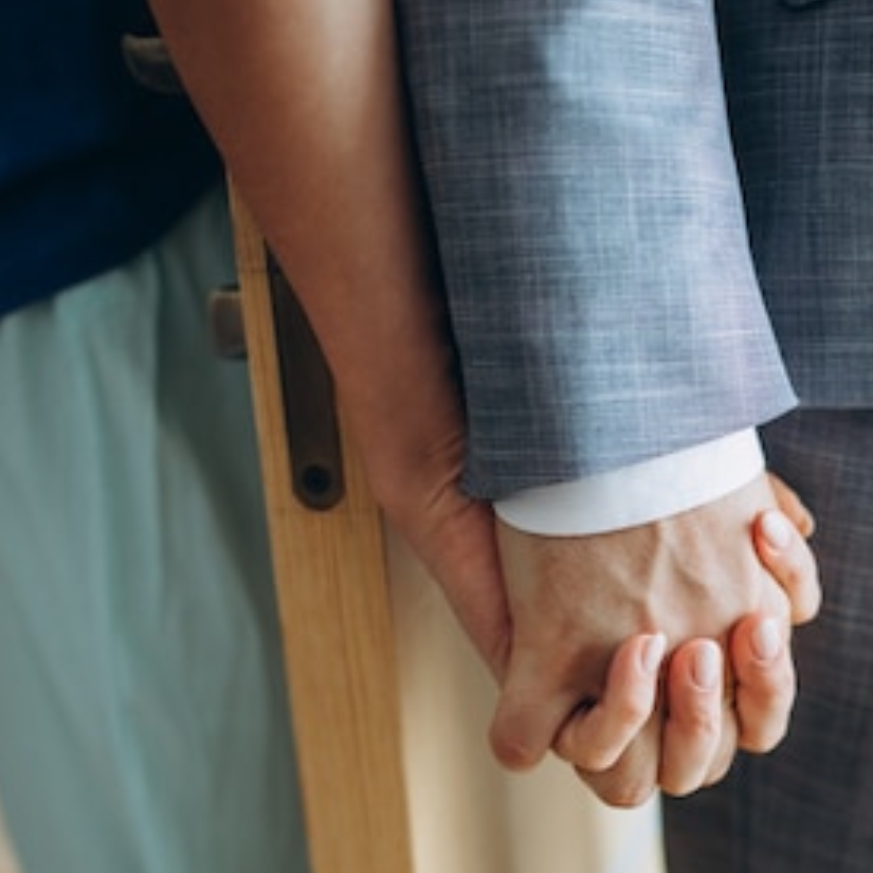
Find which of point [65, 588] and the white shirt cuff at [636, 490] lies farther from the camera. Point [65, 588]
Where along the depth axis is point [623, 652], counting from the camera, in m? 0.790 m
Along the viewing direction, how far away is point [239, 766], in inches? 38.8 in
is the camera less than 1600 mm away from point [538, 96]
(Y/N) Y
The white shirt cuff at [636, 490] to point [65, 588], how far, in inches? 11.7 in
